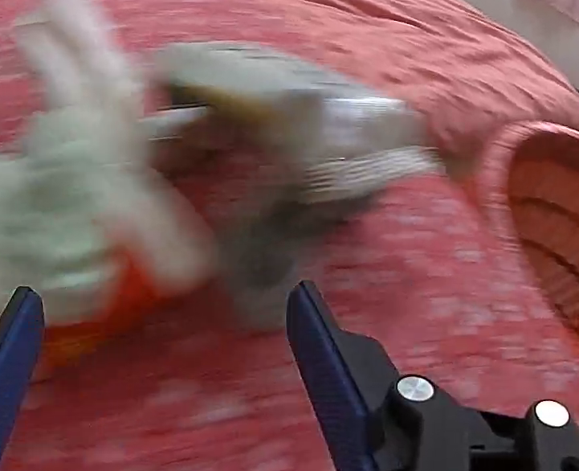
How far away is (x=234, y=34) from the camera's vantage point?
0.354 metres

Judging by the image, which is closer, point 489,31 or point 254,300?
point 254,300

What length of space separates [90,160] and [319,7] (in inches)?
41.87

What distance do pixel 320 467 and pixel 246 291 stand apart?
73mm

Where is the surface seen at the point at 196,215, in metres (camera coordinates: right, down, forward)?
(-0.043, -0.009, 0.226)

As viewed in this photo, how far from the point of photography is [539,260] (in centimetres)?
48.8

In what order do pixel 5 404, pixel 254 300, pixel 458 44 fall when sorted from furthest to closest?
1. pixel 458 44
2. pixel 254 300
3. pixel 5 404

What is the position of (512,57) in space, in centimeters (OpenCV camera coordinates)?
(60.2, -42.4, 113.7)

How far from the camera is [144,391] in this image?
0.166 metres

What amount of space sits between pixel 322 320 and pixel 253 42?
11.63 inches

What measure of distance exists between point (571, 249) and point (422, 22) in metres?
0.886

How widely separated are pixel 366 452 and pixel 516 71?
1.232 m

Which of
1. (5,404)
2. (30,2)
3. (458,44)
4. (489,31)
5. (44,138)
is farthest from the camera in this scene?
(489,31)

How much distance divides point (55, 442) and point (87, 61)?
17.0 cm

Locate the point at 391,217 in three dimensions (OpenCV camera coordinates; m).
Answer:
(0.054, -0.008, 0.258)

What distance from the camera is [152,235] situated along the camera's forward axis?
0.163 metres

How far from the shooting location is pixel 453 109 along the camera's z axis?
34.01 inches

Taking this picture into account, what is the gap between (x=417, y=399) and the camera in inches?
3.19

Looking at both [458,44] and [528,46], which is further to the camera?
[528,46]

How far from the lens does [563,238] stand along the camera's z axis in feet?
1.517

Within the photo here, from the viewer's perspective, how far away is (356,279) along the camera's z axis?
22.5 cm

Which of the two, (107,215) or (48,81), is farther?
(48,81)

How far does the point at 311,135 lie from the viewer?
158mm
